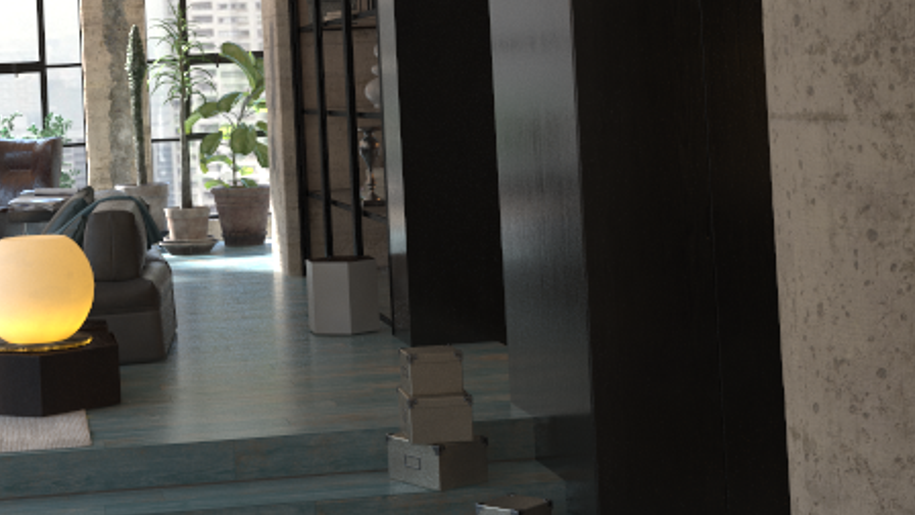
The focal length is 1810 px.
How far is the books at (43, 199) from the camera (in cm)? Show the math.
Edges: (6, 207), (79, 189)
Actual size ≈ 42.3 cm
Apparent size = sqrt((79 - 6)^2 + (207 - 189)^2) = 75 px
Distance = focal length * actual size / apparent size = 1810 * 42.3 / 75 = 1020.8 cm
